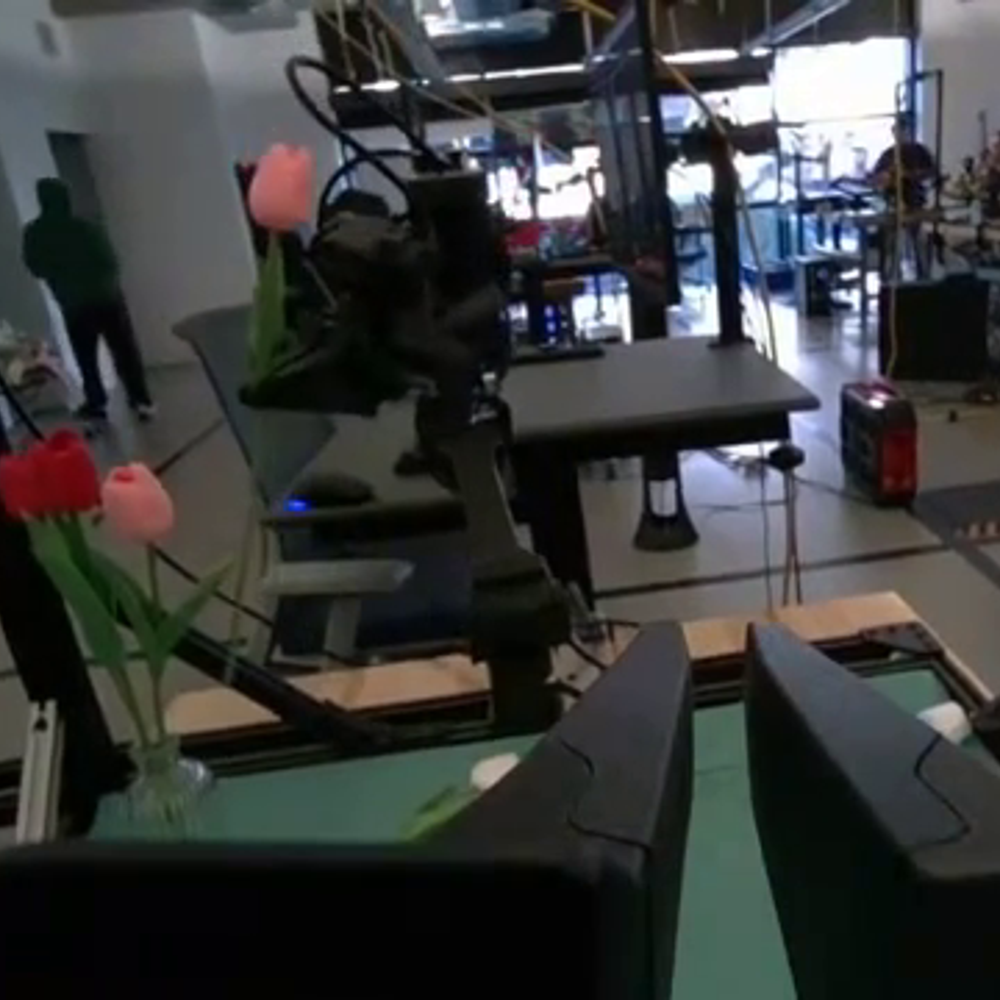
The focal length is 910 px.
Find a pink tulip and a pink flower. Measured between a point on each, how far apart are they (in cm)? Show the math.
Pink tulip: pixel (279, 198), depth ≈ 53.9 cm
Pink flower: pixel (137, 501), depth ≈ 49.5 cm
Difference across the image ≈ 19.1 cm
Depth difference = 53.9 - 49.5 = 4.4 cm
Total distance = √(difference across the image² + depth difference²) = √(19.1² + 4.4²) = 19.6 cm
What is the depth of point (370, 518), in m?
1.228
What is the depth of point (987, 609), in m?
2.684
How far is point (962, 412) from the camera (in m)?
4.555
